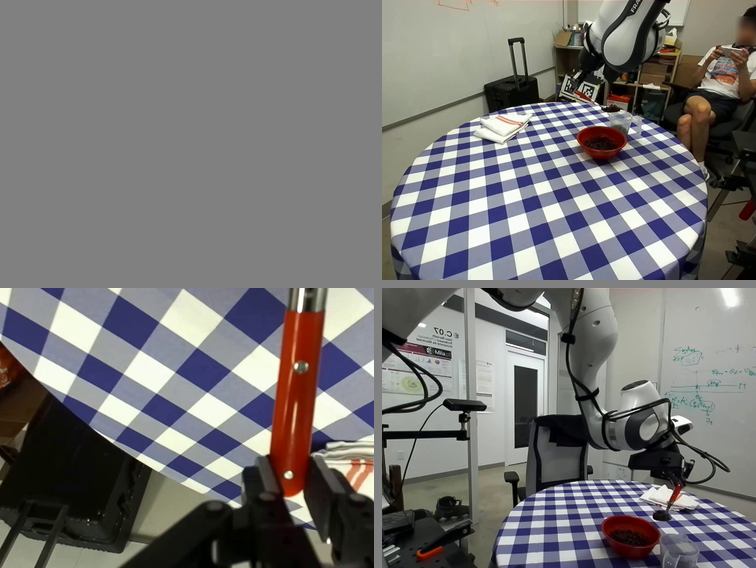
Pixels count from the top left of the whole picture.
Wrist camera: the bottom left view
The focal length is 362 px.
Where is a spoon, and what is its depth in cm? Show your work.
Location: (298, 402)
Opposite edges: (278, 377), (317, 381)
Size in pixels = sqrt((317 - 278)^2 + (381 - 377)^2) = 39 px
Real size ≈ 1.6 cm
Depth = focal length * real size / size in pixels = 362 * 1.6 / 39 = 14.9 cm
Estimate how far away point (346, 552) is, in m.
0.12
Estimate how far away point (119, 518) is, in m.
1.19
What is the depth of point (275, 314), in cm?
29.0
